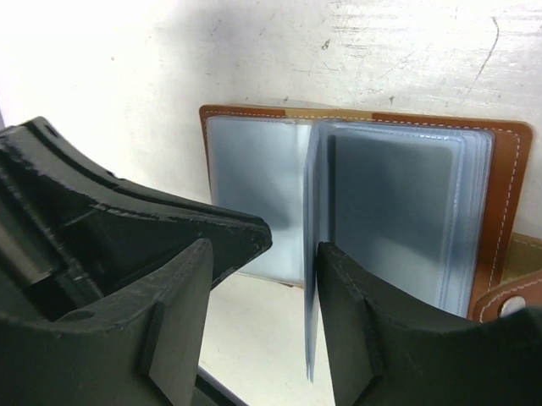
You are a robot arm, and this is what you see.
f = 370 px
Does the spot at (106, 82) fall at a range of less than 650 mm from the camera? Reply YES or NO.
YES
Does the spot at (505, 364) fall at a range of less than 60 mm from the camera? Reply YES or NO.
YES
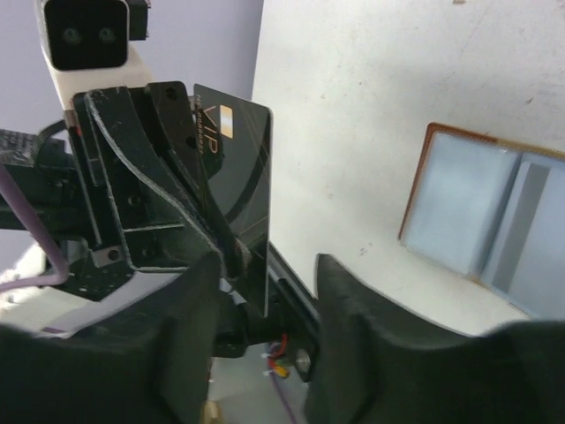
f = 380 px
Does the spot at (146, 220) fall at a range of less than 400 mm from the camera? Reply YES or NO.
YES
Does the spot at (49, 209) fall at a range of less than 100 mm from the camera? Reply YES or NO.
NO
